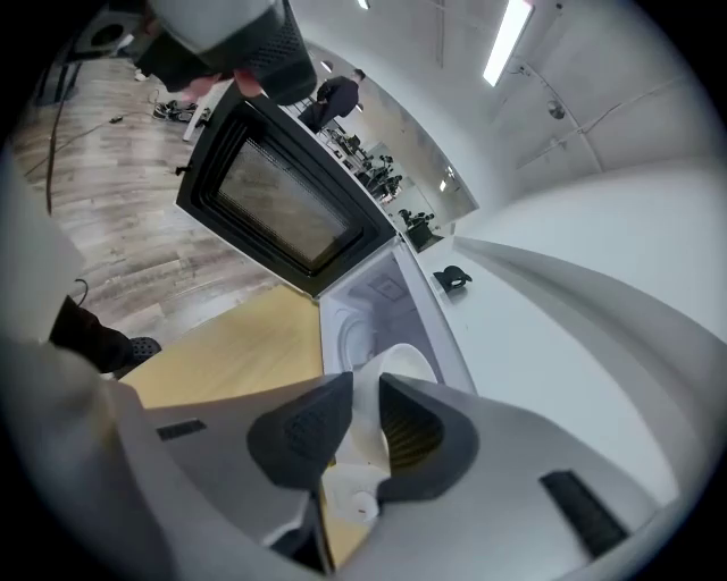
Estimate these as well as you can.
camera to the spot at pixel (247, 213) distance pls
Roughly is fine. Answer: 25 cm
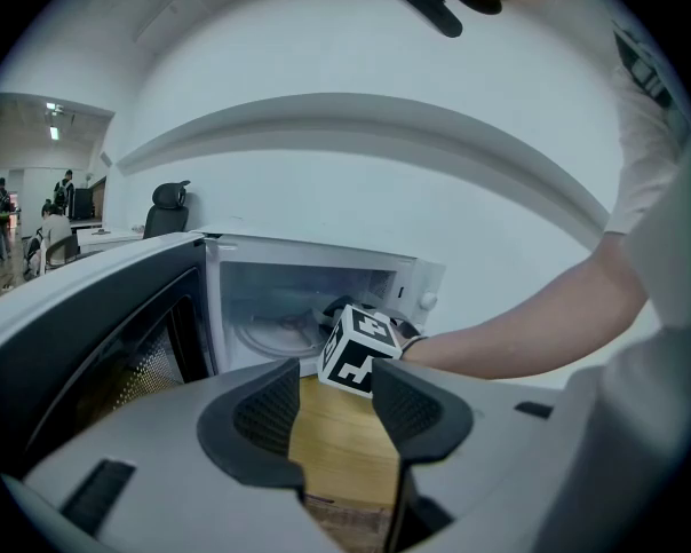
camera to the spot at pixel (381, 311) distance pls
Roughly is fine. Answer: 27 cm
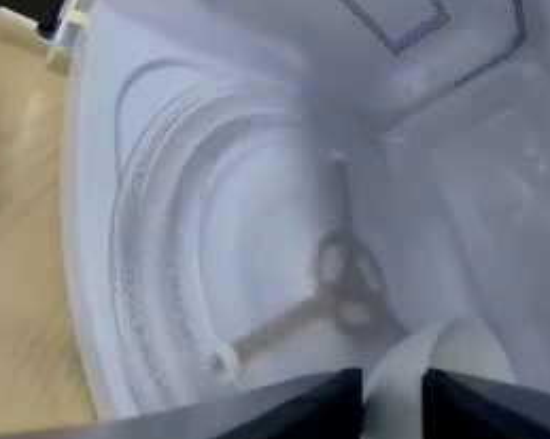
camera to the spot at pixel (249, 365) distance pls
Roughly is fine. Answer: 12 cm
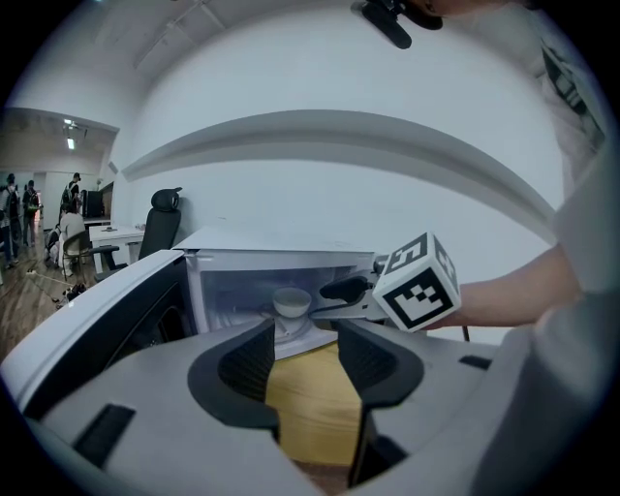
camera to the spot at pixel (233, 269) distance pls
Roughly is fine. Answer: 18 cm
